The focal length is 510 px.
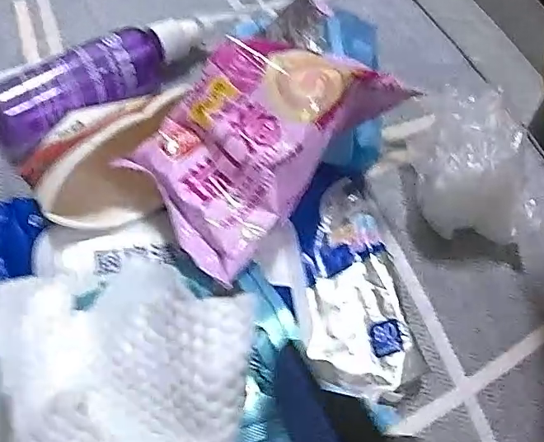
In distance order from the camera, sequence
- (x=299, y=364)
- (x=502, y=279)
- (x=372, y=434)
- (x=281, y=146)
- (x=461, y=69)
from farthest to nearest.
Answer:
(x=461, y=69), (x=502, y=279), (x=281, y=146), (x=299, y=364), (x=372, y=434)

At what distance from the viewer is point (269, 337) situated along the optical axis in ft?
0.491

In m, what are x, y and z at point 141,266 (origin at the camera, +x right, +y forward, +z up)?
(-0.044, 0.167, -0.016)

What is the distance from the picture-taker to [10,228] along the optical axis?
6.98 inches

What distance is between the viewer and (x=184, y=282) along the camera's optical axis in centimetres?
15.8

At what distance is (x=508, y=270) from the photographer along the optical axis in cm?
23.5

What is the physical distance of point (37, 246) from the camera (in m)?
0.168

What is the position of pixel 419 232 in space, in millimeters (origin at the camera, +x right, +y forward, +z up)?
(72, 237, -5)

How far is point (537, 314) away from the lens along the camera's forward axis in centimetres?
22.4

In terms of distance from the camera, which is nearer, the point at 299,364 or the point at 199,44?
the point at 299,364

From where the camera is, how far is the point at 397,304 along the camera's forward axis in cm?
18.9

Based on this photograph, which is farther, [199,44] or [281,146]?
[199,44]

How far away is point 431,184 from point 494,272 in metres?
0.057

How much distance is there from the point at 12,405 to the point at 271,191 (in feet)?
0.331

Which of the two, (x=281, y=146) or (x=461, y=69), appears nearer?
(x=281, y=146)

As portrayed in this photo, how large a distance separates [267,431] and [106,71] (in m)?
0.176

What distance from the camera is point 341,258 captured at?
19.7 cm

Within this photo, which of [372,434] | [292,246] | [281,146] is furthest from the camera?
[292,246]

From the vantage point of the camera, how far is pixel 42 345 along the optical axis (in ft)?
0.419

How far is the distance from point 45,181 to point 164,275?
0.051 meters

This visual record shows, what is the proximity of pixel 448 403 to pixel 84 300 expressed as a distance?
15.1cm

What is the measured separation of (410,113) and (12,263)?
22.0cm

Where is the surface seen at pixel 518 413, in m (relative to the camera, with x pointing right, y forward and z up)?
(0.116, 0.197, -0.082)
